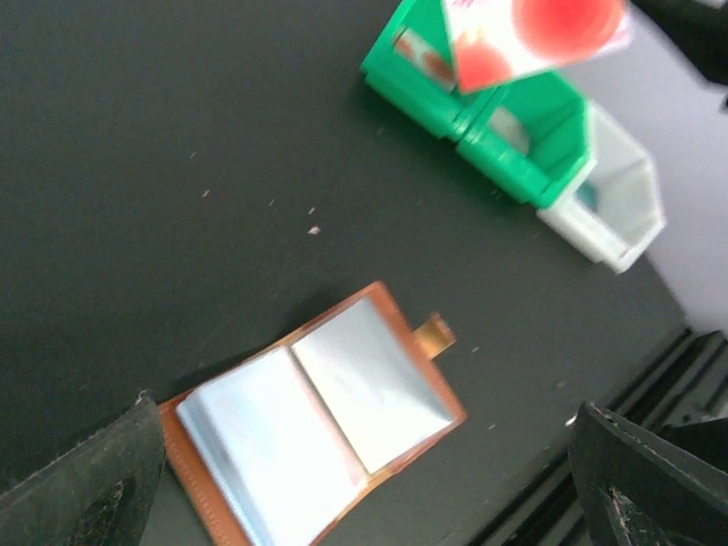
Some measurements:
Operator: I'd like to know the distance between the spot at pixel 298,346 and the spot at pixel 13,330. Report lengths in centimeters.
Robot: 14.2 cm
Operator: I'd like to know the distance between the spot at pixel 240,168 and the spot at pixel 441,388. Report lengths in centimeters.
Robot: 20.7 cm
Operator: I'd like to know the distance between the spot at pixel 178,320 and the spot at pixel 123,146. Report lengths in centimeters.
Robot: 12.4 cm
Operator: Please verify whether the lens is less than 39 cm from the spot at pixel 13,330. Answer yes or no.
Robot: yes
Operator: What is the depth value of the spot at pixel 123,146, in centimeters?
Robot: 28.5 cm
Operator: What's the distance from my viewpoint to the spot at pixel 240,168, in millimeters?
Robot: 324 mm
